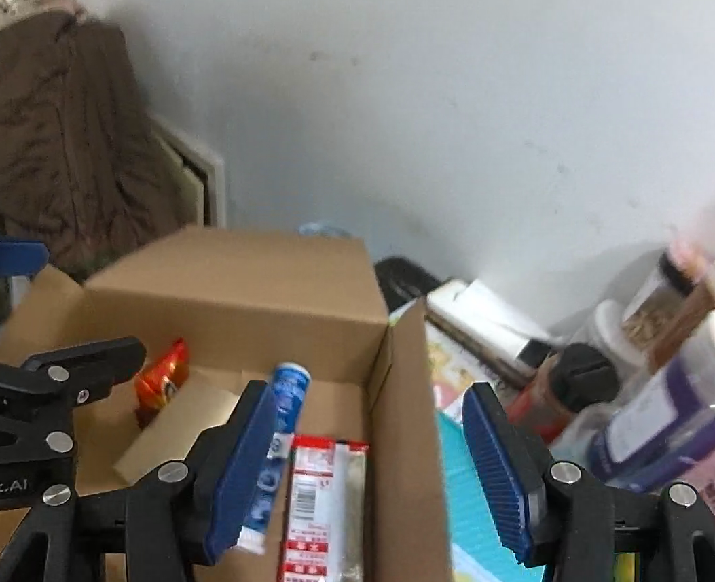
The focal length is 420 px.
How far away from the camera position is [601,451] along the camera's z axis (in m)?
0.201

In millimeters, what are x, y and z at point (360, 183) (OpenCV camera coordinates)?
(3, -139, 531)

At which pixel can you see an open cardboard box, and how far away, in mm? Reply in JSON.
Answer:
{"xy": [242, 290], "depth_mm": 297}

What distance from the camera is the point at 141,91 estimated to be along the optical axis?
92.7 cm

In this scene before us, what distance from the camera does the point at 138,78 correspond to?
0.917m

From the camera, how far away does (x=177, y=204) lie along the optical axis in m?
0.790

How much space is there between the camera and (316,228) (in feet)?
2.052

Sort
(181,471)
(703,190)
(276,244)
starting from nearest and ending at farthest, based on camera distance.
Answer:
(181,471) → (703,190) → (276,244)

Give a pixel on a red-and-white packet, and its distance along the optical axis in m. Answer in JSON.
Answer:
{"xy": [324, 522], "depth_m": 0.253}

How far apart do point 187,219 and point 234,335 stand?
25.11 inches

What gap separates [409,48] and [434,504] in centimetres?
41.6

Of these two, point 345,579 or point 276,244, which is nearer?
point 345,579

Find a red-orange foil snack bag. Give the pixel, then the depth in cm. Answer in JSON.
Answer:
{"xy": [163, 374], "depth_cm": 27.4}

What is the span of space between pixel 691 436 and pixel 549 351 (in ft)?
0.771

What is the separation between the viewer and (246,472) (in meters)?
0.088

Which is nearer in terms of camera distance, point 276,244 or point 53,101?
point 276,244

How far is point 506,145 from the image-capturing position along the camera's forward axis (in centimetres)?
36.7

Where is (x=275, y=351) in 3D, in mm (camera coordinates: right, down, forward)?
(-63, 47, 315)

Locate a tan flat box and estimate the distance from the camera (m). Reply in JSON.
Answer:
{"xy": [174, 430], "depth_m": 0.254}

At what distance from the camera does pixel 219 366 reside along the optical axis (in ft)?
1.083

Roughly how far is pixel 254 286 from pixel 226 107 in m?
0.514
